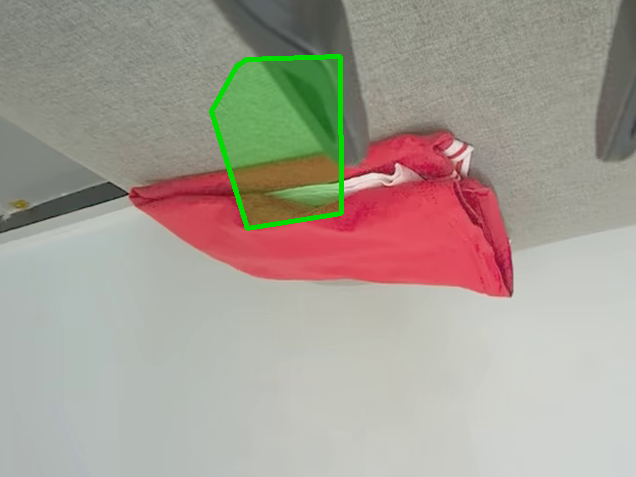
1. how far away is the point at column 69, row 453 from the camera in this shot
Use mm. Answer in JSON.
{"estimate_mm": 824}
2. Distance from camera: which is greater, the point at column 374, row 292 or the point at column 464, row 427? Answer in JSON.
{"estimate": "point at column 374, row 292"}
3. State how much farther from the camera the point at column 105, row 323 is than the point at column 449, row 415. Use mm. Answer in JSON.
{"estimate_mm": 270}
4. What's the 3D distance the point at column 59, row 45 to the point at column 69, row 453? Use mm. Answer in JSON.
{"estimate_mm": 676}
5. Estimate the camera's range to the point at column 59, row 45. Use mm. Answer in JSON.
{"estimate_mm": 270}
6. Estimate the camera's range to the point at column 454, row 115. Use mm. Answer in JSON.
{"estimate_mm": 288}
